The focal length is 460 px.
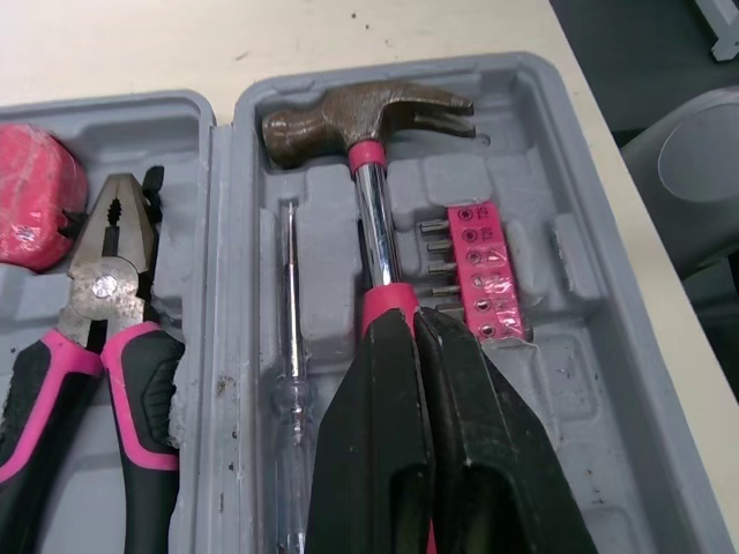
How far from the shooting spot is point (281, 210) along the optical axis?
0.15m

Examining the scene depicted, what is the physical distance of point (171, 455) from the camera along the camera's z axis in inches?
4.81

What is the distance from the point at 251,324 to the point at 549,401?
8.5cm

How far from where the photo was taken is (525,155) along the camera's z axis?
6.46 inches

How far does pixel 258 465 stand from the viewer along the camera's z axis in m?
0.12

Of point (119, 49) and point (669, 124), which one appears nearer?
point (119, 49)

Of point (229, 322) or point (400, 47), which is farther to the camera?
point (400, 47)

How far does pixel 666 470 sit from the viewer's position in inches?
4.41

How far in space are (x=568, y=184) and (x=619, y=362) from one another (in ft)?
0.19

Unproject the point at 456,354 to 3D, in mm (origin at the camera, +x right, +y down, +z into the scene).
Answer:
(14, 12, 74)

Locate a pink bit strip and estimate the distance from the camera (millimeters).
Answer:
[480, 271], 138 millimeters

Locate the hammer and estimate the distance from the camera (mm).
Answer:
(346, 114), 162 mm

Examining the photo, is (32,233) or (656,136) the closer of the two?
(32,233)

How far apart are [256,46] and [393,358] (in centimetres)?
19.2

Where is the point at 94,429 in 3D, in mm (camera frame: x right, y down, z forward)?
(-84, 45, 135)

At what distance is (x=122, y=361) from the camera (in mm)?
127

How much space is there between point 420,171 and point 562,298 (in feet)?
0.20

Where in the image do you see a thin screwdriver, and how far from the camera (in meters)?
(289, 345), 0.135 meters

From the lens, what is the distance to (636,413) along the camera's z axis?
0.12 meters

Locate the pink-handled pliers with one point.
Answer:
(104, 289)

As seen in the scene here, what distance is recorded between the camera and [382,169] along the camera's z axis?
15.6 centimetres
